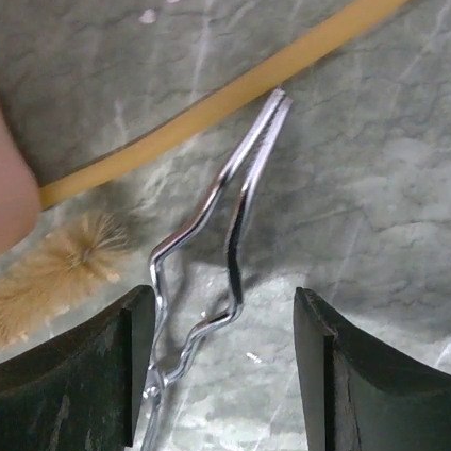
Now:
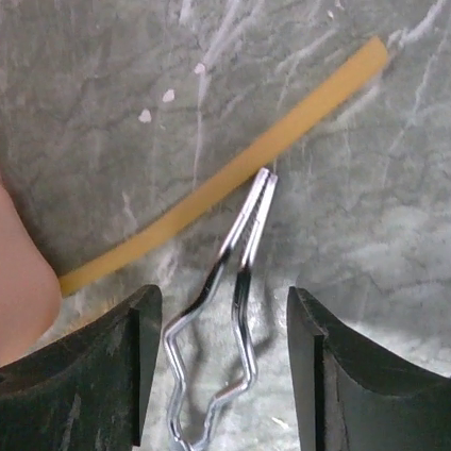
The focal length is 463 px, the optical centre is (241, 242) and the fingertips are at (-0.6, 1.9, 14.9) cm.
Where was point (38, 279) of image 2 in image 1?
[19, 190]
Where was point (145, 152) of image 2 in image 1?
[143, 57]
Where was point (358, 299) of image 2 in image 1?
[349, 234]
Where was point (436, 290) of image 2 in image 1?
[429, 231]
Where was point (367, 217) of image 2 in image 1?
[369, 147]
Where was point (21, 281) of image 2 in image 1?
[1, 192]
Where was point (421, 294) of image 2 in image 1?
[413, 234]
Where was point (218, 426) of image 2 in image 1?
[194, 357]
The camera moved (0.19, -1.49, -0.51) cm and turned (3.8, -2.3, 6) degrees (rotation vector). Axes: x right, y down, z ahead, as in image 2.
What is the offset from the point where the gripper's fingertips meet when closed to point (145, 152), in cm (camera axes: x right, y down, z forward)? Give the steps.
Same point in image 1: (143, 57)
Lens distortion: small
With the camera's turn undone = (143, 57) rotated by (-3.8, 2.3, -6) degrees = (148, 103)
Disparity in y = 103 - 152 = -49 px
Pixels from centre = 103 - 242 = -139 px
Depth = (focal length * move down - pixels from centre * move ahead) / disparity = (463 * (-1.49) - (-139) * (-0.51)) / (-49) = (-689.87 - 70.89) / (-49) = -760.76 / (-49) = 15.5 cm
Right of the camera = (x - centre x) * depth / focal length = (145 - 241) * 15.5 / 463 = -3.2 cm
Down from the camera = (y - centre y) * depth / focal length = (152 - 242) * 15.5 / 463 = -3.0 cm
From the fingertips = (right, down, depth) - fingertips = (-3.2, -3.0, 15.5) - (-0.6, 1.9, 14.9) = (-2.6, -4.9, 0.6) cm
Between the fingers? no
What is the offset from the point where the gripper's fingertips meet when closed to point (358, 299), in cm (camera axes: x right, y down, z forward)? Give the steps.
Same point in image 1: (349, 234)
Lens distortion: small
With the camera's turn undone = (349, 234) rotated by (-3.8, 2.3, -6) degrees = (369, 252)
Disparity in y = 252 - 299 = -47 px
Pixels from centre = 252 - 242 = 10 px
Depth = (focal length * move down - pixels from centre * move ahead) / disparity = (463 * (-1.49) - 10 * (-0.51)) / (-47) = (-689.87 - (-5.1)) / (-47) = -684.77 / (-47) = 14.6 cm
Right of the camera = (x - centre x) * depth / focal length = (358 - 241) * 14.6 / 463 = 3.7 cm
Down from the camera = (y - centre y) * depth / focal length = (299 - 242) * 14.6 / 463 = 1.8 cm
From the fingertips = (right, down, depth) - fingertips = (3.7, 1.8, 14.6) - (-0.6, 1.9, 14.9) = (4.3, -0.1, -0.3) cm
Between the fingers? maybe
